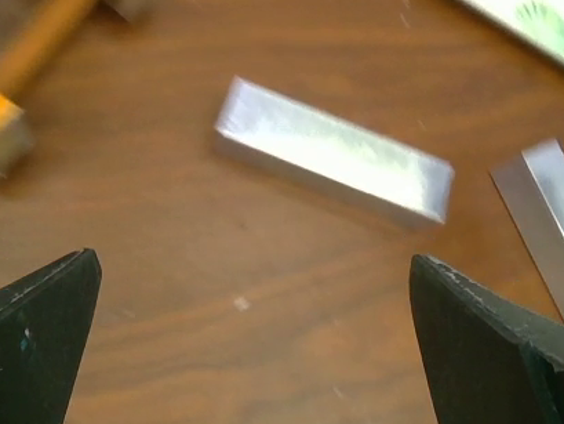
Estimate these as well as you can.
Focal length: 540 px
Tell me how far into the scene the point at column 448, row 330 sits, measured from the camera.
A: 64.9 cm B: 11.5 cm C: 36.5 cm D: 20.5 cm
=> B
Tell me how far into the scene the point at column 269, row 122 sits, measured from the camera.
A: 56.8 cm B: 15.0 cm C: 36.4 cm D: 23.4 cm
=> C
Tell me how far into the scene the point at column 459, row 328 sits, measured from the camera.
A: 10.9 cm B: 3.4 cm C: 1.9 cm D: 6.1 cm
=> A
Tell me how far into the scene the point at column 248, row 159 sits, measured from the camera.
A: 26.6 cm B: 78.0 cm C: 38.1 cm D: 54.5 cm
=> C
